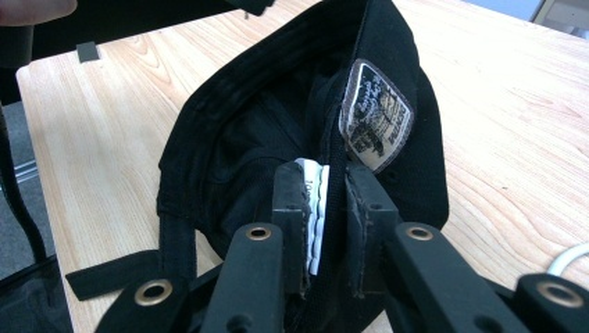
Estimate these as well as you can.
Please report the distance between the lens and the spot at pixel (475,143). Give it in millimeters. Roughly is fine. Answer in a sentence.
The camera is 249 millimetres from the spot at pixel (475,143).
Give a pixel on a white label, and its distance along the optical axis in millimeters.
(316,208), 88 millimetres
